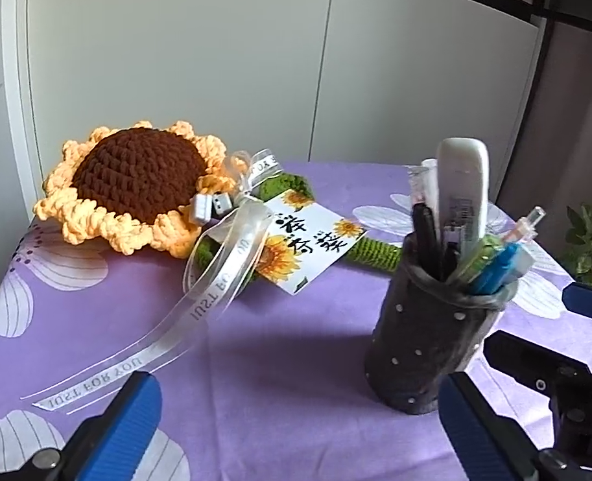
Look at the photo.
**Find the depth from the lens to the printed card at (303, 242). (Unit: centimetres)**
Looks like 32.5 cm.

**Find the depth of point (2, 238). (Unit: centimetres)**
I'd estimate 60.0 cm.

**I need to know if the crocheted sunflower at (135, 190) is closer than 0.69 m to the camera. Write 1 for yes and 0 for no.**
1

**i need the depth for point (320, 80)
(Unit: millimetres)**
Estimated at 686 mm.

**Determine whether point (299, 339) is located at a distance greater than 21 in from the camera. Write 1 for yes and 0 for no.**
0

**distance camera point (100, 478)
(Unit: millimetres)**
67 mm.

